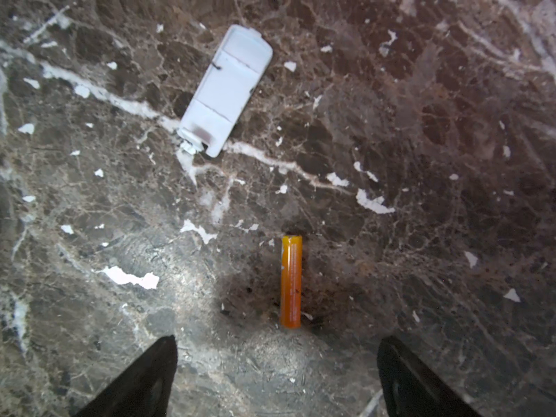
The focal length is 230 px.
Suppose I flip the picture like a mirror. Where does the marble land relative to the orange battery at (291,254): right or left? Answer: Left
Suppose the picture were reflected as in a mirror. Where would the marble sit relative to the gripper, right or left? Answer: Left
